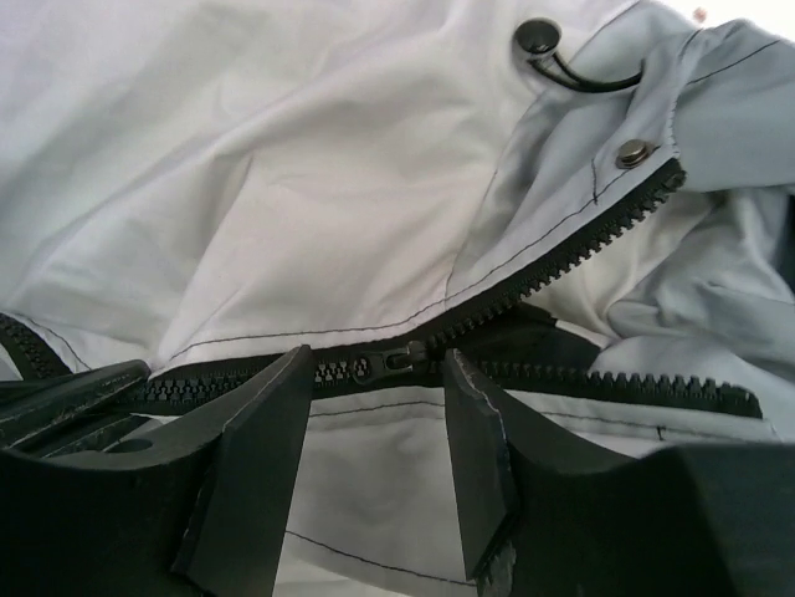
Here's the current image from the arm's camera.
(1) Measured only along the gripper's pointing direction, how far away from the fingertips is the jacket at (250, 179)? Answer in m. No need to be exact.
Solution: Approximately 0.06 metres.
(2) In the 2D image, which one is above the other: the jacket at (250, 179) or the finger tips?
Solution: The jacket at (250, 179).
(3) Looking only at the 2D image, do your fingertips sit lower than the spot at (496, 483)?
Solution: No.
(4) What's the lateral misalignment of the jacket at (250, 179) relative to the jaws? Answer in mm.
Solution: Left by 47 millimetres.
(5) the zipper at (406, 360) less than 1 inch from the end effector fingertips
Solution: Yes.
